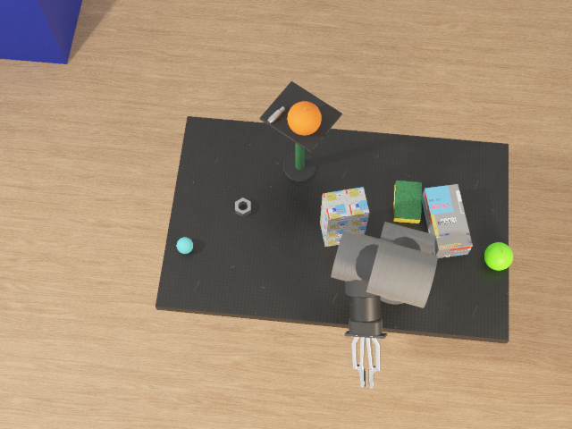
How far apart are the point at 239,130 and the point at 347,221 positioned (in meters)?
0.44

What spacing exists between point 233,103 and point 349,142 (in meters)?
1.14

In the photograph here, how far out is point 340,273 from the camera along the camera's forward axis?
168.3 centimetres

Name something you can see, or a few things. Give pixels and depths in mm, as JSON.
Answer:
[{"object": "box", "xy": [343, 214], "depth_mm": 1822}, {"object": "nut", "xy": [240, 203], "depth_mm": 2016}]

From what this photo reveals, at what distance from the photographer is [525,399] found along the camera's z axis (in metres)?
2.70

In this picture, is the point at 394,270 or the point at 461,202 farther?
the point at 461,202

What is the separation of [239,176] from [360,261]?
1.722ft

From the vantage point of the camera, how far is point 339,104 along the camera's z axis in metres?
3.14

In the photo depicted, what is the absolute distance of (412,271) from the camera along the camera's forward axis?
1.53m

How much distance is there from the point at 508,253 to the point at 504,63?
1510mm

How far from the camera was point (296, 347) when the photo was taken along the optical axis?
277.7 cm

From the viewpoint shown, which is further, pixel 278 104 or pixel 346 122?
pixel 346 122

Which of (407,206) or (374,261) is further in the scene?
(407,206)

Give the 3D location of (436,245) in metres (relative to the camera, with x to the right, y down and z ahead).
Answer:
(0.359, 0.073, 1.927)

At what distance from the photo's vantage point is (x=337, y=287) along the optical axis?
76.49 inches

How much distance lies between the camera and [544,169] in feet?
9.94

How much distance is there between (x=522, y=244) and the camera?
9.566 ft

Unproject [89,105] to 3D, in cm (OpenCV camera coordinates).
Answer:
(-76.3, -42.2, 314.5)
